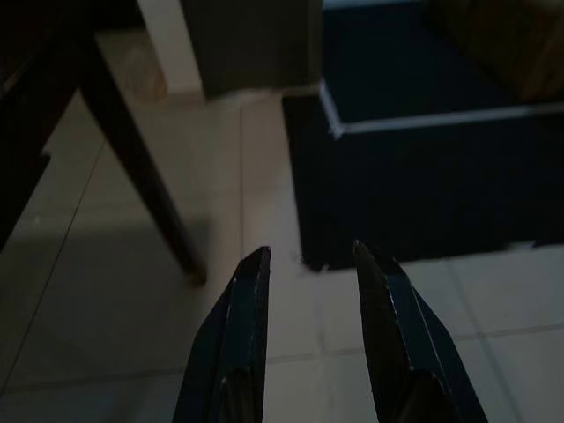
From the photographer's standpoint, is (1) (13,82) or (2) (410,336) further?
(1) (13,82)

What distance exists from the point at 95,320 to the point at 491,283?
3.085 feet

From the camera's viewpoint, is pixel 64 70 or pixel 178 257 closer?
pixel 64 70

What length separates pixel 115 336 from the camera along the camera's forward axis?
0.830 m

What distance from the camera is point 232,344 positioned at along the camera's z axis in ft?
0.228

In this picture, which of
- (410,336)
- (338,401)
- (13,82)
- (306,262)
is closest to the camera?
(410,336)

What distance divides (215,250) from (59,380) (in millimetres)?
445

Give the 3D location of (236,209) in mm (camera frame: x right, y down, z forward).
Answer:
(-144, -6, 1046)

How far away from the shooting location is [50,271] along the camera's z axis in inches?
36.98

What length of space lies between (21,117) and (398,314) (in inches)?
15.23

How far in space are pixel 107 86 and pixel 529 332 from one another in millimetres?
925

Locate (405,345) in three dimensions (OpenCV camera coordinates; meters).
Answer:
(0.023, 0.026, 0.070)

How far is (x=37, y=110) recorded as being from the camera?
1.165 ft

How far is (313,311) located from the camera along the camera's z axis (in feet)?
2.690

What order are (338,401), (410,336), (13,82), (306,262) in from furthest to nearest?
1. (306,262)
2. (338,401)
3. (13,82)
4. (410,336)

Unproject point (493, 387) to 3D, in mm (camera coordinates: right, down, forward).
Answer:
(405, 343, 699)

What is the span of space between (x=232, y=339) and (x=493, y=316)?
0.885 meters

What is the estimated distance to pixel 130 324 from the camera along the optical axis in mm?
840

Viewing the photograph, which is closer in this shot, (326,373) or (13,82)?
(13,82)

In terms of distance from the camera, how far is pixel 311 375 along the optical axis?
0.724 metres

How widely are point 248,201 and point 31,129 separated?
2.409 ft

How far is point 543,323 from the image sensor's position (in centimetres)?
77.7

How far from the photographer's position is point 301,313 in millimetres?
818
